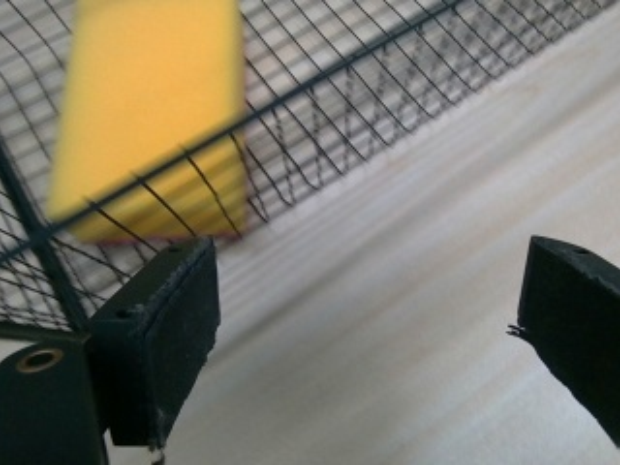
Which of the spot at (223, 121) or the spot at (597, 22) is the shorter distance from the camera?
The spot at (223, 121)
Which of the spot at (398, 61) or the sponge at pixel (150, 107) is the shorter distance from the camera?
The sponge at pixel (150, 107)
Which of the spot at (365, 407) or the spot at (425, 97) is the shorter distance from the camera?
The spot at (365, 407)
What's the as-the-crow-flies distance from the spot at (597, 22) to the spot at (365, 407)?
Around 22.4 centimetres
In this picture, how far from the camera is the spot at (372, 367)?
Around 16.6 centimetres
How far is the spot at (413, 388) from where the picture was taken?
Around 16.3 centimetres
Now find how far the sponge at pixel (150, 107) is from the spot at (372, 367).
Around 13.5 centimetres
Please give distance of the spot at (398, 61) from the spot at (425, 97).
Around 2.5 centimetres
